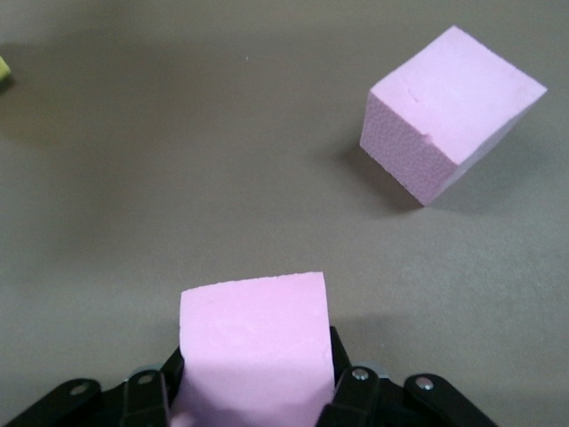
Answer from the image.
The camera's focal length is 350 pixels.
- In this picture, how far from the camera is point column 39, row 221?
- 24.1 cm
- Is the distance from the camera to point column 232, row 155 greater than the distance to the pink block at column 254, row 342?
- Yes
- Do you think point column 42, row 78 or point column 329, row 152 is closer to the camera?
- Point column 329, row 152
- Please tell me the depth of point column 484, row 279 as seen from the camera.
- 19.9 cm
- How far is point column 53, row 20 from where the picture was taken?
- 30.2 cm
- Compute the depth of point column 347, row 76 in camera coordinates.
- 25.4 cm
- Distance between point column 53, row 20 and the pink block at column 254, row 342 please
- 34.3 cm
